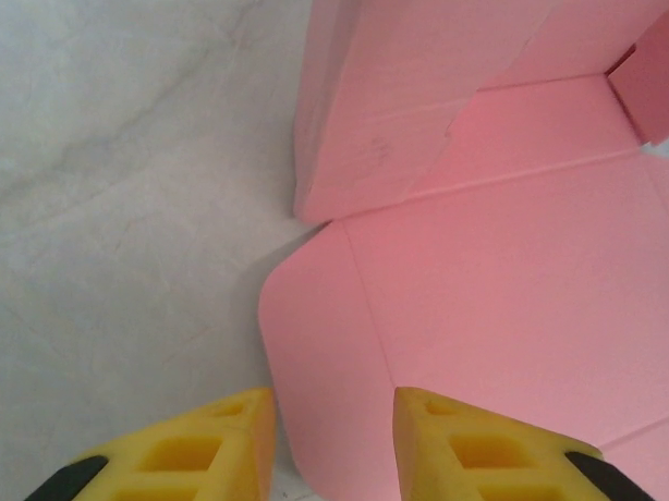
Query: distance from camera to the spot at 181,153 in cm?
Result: About 14.5 cm.
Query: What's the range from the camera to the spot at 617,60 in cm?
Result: About 18.8 cm.
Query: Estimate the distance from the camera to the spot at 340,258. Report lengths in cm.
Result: About 14.8 cm.
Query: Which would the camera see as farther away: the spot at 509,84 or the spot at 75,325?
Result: The spot at 509,84.
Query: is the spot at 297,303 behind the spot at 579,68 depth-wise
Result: No.
